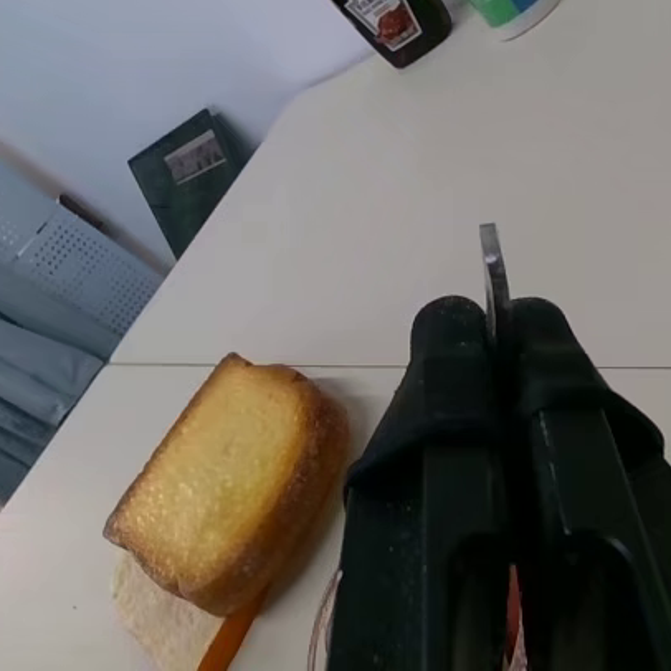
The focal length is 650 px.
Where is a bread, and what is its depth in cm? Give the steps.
Pixel: (233, 488)
Endpoints: (162, 588), (309, 381)
Size in pixels = √((309 − 162)² + (588 − 381)²) = 254 px
Physical size ≈ 10.5 cm
Depth = focal length × physical size / size in pixels = 650 × 10.5 / 254 = 26.9 cm
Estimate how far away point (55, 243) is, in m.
1.408
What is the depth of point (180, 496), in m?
0.309
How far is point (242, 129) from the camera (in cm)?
93.9
